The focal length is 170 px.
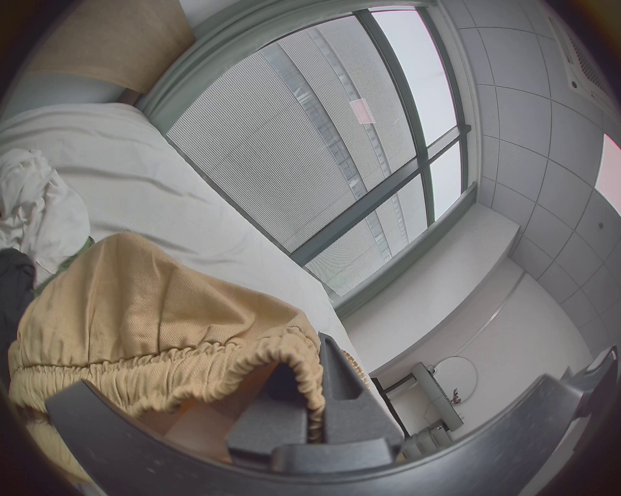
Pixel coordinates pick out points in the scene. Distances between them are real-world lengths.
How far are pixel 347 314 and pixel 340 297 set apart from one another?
31.1 cm

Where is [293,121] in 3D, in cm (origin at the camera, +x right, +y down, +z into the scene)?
(-11.3, -86.1, 95.7)

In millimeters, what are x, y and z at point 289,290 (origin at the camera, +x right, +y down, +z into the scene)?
(-111, 223, 869)

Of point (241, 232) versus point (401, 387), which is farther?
point (401, 387)

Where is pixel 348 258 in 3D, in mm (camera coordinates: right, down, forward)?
(390, 97, 1702)

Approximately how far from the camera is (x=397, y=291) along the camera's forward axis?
1933 millimetres

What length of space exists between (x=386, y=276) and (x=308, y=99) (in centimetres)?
190.5

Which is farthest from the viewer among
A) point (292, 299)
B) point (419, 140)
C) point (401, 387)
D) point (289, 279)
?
point (401, 387)

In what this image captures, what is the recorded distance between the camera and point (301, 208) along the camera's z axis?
134.0 cm

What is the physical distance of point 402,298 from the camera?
1.855 meters

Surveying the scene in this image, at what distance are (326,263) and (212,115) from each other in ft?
4.944

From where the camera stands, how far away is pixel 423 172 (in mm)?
1443

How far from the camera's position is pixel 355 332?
75.81 inches

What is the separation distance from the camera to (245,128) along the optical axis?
88.3 cm

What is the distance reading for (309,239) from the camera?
1.544 metres

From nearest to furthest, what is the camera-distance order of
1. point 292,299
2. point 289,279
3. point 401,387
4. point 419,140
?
point 292,299 → point 289,279 → point 419,140 → point 401,387

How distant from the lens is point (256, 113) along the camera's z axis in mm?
851

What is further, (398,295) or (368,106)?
(398,295)

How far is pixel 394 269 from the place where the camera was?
1.871m

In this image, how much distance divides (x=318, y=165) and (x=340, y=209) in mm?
448

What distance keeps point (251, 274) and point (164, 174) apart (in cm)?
53.3

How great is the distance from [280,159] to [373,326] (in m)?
2.010

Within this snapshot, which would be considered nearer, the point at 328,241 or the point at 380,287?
the point at 328,241
